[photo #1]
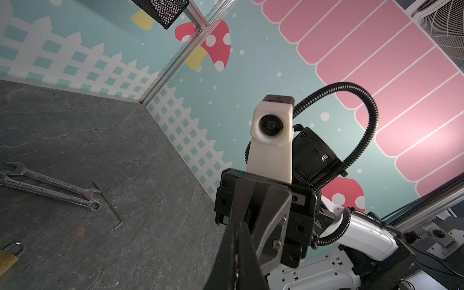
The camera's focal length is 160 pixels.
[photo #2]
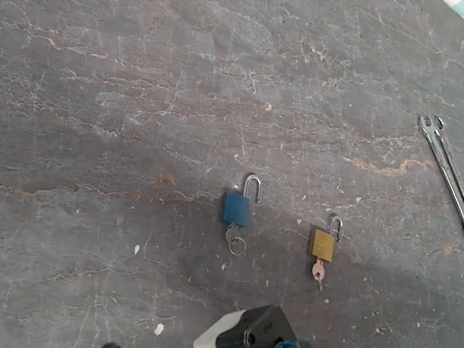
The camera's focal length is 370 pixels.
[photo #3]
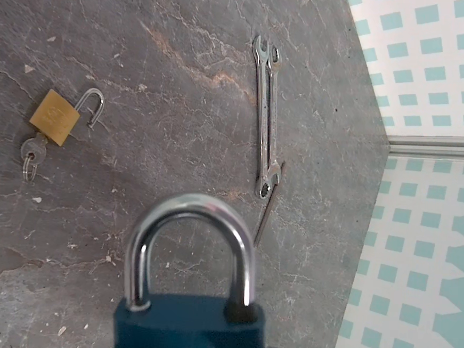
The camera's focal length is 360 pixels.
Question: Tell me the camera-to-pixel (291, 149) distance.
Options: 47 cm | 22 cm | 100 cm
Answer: 47 cm

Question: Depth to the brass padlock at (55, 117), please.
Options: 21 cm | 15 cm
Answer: 21 cm

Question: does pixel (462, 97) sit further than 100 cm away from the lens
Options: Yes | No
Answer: No

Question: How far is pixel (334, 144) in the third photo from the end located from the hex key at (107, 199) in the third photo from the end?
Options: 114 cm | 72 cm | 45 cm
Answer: 72 cm

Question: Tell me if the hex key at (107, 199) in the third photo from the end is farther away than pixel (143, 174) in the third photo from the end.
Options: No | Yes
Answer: No

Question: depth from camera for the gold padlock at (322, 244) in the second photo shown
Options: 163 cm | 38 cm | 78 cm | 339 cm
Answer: 38 cm

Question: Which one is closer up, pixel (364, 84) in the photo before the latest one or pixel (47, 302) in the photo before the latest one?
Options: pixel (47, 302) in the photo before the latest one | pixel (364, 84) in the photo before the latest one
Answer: pixel (47, 302) in the photo before the latest one

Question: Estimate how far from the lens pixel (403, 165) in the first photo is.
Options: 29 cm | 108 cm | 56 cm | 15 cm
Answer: 56 cm

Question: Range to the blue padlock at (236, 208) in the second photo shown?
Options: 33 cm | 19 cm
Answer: 33 cm

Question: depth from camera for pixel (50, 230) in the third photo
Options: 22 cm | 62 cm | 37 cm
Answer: 22 cm

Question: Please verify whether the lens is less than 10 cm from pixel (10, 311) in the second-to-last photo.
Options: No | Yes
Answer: No

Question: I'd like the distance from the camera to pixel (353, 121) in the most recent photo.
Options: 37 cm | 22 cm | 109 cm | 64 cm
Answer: 64 cm

